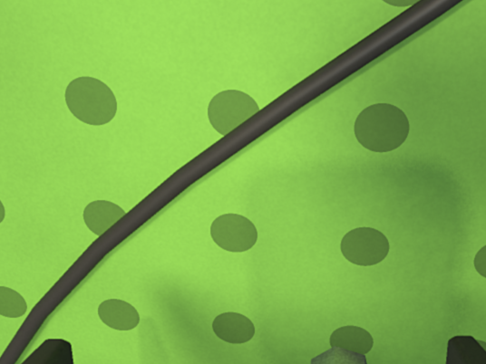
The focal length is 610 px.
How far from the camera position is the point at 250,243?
0.422ft

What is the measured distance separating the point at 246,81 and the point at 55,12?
0.116ft

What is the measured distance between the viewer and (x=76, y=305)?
147 mm

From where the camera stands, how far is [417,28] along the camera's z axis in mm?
96

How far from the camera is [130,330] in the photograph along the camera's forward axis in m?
0.148

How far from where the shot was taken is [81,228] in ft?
0.441

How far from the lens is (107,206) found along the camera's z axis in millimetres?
130

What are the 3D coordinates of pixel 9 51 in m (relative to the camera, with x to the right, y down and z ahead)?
(-0.042, -0.024, 0.115)

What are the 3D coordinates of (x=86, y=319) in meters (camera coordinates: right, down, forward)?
(-0.037, 0.033, 0.149)

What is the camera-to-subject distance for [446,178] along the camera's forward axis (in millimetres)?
113

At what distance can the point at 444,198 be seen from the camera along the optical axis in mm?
115

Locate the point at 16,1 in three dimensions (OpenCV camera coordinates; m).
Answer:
(-0.039, -0.032, 0.110)

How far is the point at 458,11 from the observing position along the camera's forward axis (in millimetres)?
97
